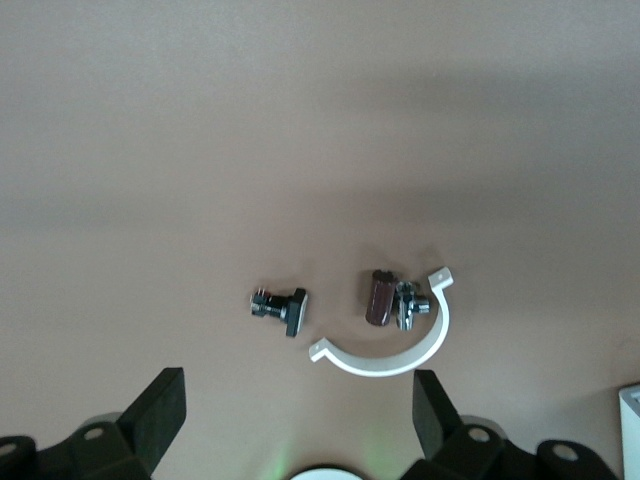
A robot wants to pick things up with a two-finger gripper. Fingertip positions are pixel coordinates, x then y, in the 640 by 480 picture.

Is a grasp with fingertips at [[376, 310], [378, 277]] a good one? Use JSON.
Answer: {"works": false, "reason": "too_narrow"}

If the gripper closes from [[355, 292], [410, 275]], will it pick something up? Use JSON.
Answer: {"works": true}

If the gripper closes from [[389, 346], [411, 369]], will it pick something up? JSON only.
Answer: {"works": true}

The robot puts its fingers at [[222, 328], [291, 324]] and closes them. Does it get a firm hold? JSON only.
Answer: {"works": false, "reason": "finger_hits_object"}

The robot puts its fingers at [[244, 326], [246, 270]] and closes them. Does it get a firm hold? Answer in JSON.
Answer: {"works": false, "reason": "misses"}

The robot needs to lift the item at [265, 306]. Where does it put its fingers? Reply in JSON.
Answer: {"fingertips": [[284, 334], [296, 280]]}

